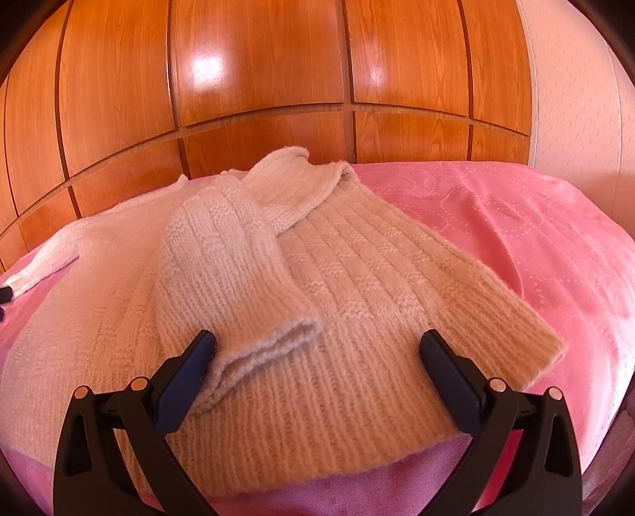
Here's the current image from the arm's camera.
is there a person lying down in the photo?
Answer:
no, there's nobody in view.
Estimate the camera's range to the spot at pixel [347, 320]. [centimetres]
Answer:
11.3 cm
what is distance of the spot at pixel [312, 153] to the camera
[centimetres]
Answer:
49.9 cm
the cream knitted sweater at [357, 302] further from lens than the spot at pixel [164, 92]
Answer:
no
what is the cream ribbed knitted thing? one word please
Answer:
sweater
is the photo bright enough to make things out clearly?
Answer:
yes, bright and clear
